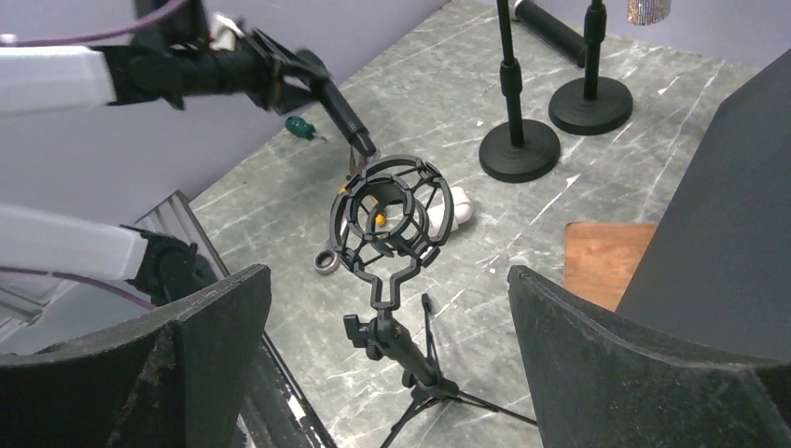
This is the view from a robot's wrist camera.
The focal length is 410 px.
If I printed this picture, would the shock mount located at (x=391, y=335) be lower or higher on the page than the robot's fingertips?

lower

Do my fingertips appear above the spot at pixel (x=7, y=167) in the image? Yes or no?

no

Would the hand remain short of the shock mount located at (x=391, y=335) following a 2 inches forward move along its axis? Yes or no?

no

